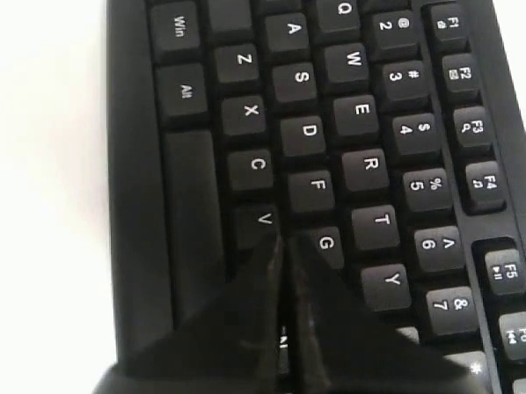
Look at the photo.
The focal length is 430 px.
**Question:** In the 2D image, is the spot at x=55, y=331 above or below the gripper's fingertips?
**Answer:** below

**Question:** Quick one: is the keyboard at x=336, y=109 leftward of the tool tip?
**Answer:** no

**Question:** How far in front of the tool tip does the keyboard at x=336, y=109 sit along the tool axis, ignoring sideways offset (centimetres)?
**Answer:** 4.4 cm

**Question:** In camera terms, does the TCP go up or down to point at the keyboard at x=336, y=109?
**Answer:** up

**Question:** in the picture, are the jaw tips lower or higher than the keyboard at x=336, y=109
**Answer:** lower

